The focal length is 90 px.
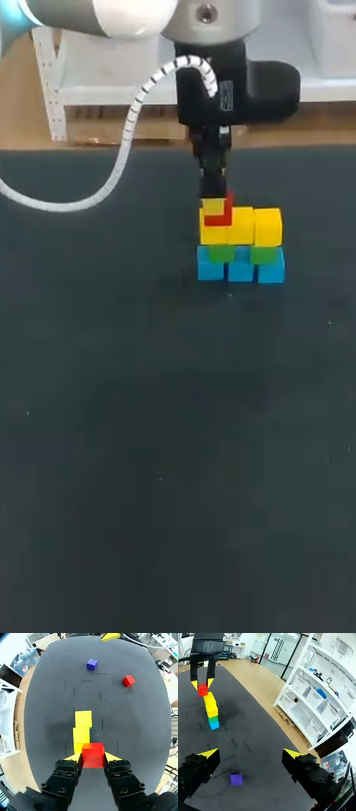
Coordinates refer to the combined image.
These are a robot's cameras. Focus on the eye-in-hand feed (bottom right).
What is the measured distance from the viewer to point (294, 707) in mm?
1684

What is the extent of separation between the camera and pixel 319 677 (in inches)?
43.85

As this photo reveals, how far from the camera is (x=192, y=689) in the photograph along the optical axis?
12.44 inches

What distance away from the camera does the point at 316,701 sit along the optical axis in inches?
44.13

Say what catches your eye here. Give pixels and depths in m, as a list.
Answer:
- purple cube (236,779): 0.177 m

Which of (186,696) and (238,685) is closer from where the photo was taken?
(186,696)

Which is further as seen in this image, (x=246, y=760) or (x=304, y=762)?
(x=246, y=760)

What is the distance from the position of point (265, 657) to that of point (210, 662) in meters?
3.917

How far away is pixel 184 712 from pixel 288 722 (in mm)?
1592

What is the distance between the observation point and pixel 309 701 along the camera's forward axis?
1214 millimetres

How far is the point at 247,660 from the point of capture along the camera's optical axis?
3.343 metres

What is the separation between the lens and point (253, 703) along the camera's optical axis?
1.403 feet

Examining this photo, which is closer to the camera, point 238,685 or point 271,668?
point 238,685

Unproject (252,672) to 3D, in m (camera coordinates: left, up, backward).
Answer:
(0.422, 1.627, -2.478)

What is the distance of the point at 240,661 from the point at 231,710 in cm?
366.9

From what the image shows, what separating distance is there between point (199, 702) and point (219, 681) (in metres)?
0.226

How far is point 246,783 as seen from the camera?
0.666 ft

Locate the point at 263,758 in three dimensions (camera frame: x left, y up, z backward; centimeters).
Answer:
(0.8, -12.4, -28.0)
